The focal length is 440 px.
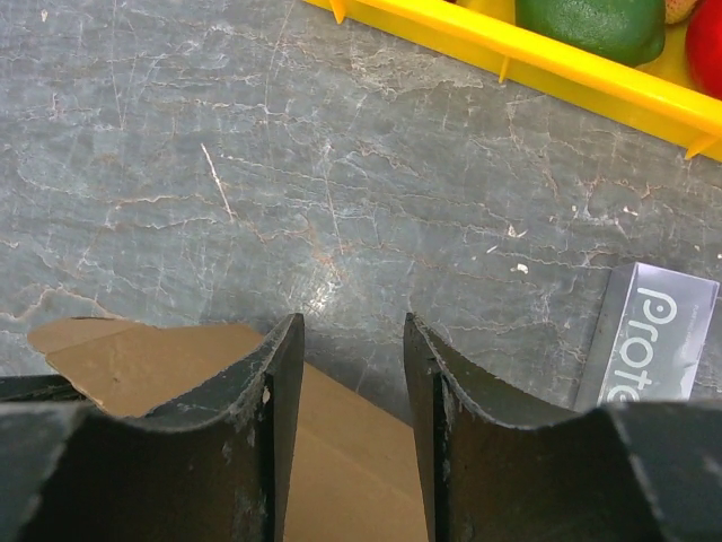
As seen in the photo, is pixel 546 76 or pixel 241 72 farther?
pixel 241 72

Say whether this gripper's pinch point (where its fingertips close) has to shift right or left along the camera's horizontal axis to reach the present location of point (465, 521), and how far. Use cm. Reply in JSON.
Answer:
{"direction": "right", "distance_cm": 2.0}

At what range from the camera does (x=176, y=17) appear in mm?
357

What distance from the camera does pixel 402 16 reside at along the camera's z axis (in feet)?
0.871

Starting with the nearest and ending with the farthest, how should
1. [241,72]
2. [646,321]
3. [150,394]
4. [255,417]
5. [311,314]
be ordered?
[255,417] < [150,394] < [646,321] < [311,314] < [241,72]

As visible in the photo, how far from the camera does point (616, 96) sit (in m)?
0.238

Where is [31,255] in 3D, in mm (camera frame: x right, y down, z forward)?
(-275, -13, 366)

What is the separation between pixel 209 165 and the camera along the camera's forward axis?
1.118ft

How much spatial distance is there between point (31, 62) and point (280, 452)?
44.8 centimetres

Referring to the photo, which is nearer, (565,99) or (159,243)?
(565,99)

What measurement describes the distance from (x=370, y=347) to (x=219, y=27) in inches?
10.92

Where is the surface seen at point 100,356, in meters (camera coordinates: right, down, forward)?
(-0.102, 0.033, 0.173)

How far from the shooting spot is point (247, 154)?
0.335 meters

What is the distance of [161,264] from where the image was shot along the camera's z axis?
1.122ft

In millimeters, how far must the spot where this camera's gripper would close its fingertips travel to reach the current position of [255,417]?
73

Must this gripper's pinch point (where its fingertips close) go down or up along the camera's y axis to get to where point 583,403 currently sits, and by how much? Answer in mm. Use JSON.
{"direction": "down", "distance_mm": 60}

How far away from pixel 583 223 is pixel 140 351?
0.879ft

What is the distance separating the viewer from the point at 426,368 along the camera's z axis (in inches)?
4.00

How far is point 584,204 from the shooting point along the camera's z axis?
11.31 inches

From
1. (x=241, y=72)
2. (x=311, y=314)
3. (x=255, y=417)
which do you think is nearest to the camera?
(x=255, y=417)

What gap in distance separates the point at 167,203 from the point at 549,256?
0.285 metres

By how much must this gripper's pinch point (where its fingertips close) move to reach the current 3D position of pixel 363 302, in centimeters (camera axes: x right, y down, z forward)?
(0.6, 0.3, 16.1)

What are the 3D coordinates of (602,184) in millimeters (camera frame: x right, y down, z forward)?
(160, -57, 286)

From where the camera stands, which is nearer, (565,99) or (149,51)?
(565,99)

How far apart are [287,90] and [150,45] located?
130mm

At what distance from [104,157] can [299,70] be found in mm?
177

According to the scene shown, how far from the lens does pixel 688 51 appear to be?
0.840 ft
